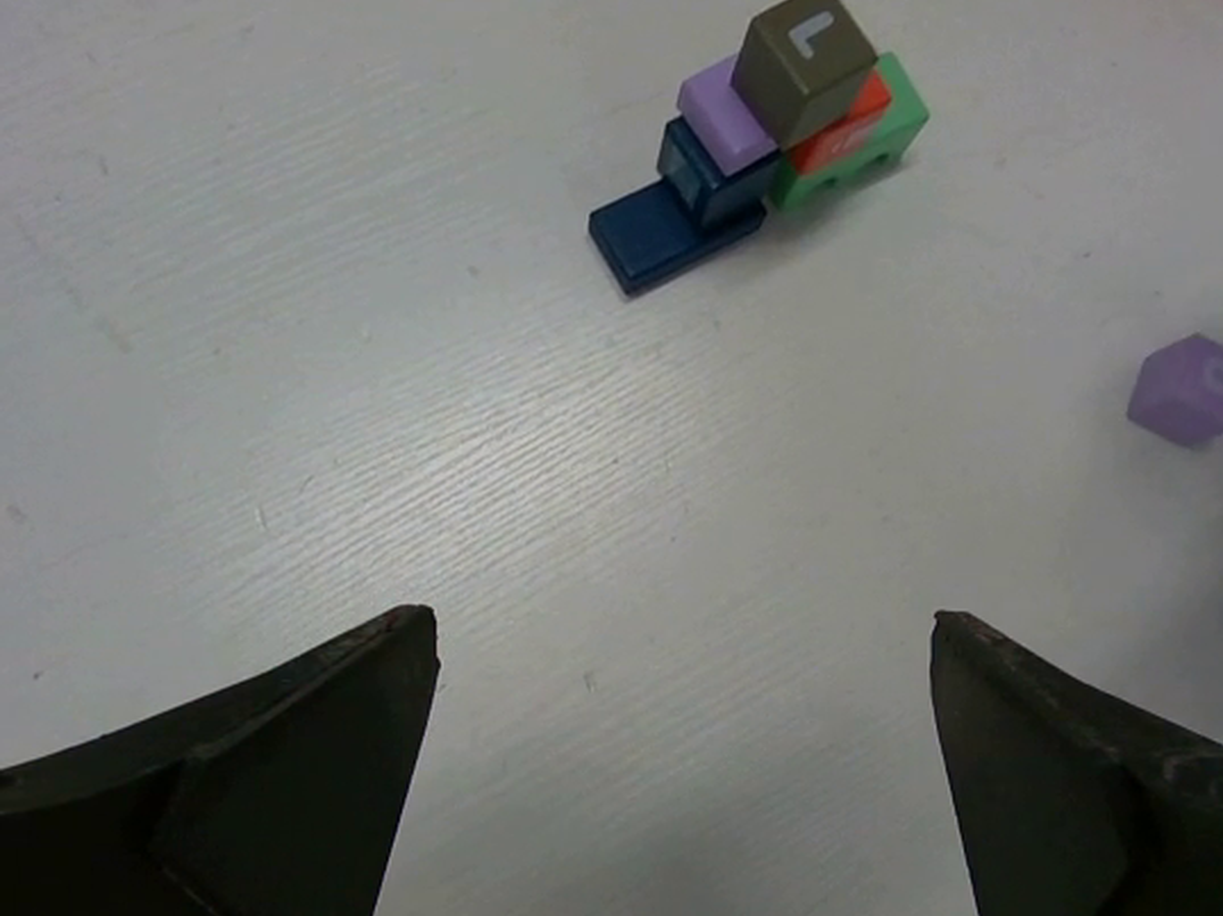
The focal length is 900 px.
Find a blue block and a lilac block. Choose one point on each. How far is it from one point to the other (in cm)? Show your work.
Blue block: pixel (649, 242), depth ≈ 31.9 cm
Lilac block: pixel (1194, 385), depth ≈ 33.6 cm
Offset across the image ≈ 21.1 cm
Depth offset = 33.6 - 31.9 = 1.7 cm
Total distance = sqrt(offset across the image^2 + depth offset^2) = sqrt(21.1^2 + 1.7^2) = 21.2 cm
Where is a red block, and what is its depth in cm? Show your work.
Pixel: (842, 139)
Edge pixels: (801, 171), (887, 90)
Span in pixels = sqrt((887 - 801)^2 + (171 - 90)^2) = 118 px
Real span ≈ 3.8 cm
Distance from the camera = focal length * real span / span in pixels = 900 * 3.8 / 118 = 29.0 cm
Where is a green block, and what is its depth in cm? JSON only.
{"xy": [896, 132], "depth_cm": 32.7}
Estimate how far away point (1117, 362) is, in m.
0.365
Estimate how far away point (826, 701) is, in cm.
32.4
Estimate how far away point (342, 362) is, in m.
0.306
